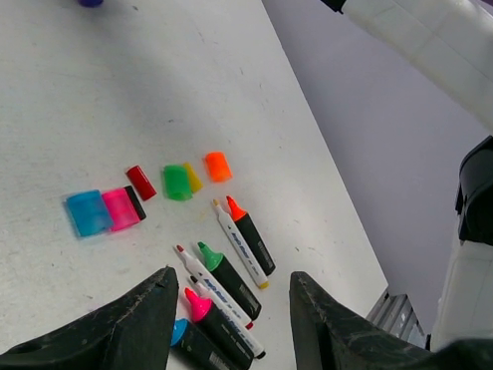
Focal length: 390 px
Input: How far does the TCP still need to travel forward to reach the level of the white pen at 194,265? (in centimetres)
Output: Around 12.5 cm.
Input: The white pen at 194,265 is on the left or the right of the end effector?
Output: Left.
